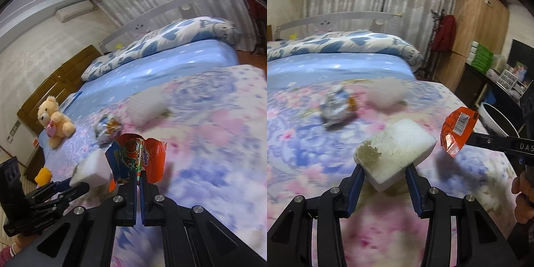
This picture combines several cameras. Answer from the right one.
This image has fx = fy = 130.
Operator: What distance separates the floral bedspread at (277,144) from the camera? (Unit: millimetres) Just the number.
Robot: 132
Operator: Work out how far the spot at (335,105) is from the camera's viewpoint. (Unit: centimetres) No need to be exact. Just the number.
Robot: 17
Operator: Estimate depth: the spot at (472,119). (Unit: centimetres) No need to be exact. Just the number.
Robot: 15
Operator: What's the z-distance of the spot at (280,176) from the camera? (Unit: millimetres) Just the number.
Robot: 104
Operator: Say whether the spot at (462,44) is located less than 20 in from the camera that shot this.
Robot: no
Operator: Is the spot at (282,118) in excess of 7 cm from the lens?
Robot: yes
